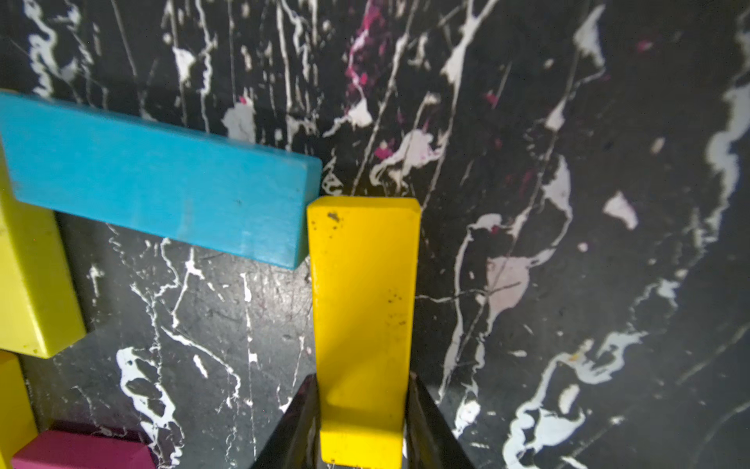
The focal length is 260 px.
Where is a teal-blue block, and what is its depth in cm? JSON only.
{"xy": [162, 179], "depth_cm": 7.3}
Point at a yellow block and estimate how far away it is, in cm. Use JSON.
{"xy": [363, 305], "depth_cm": 7.5}
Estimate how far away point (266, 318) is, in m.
0.10
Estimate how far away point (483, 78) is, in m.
0.07
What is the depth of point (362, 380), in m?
0.08
